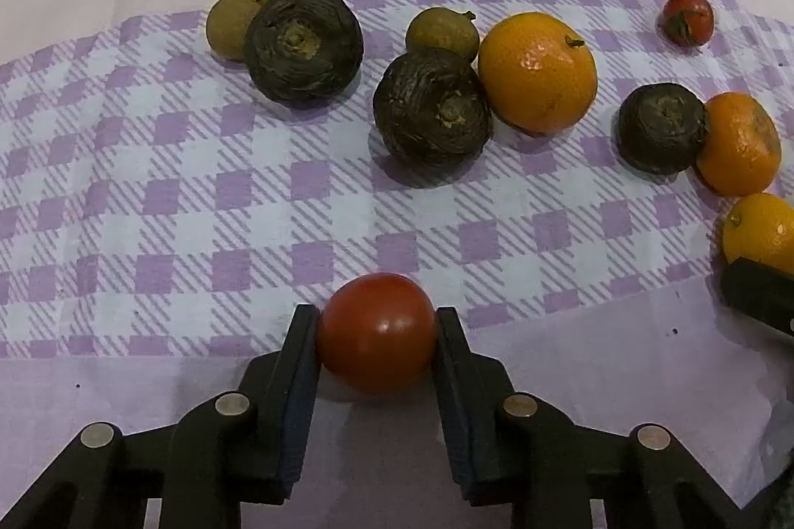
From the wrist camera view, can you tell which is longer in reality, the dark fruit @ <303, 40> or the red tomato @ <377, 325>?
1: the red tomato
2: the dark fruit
2
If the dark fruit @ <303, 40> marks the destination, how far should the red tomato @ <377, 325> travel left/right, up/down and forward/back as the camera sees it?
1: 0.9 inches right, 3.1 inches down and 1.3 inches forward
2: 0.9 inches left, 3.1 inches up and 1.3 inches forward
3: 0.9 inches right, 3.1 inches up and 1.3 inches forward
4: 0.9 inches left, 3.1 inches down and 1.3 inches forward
2
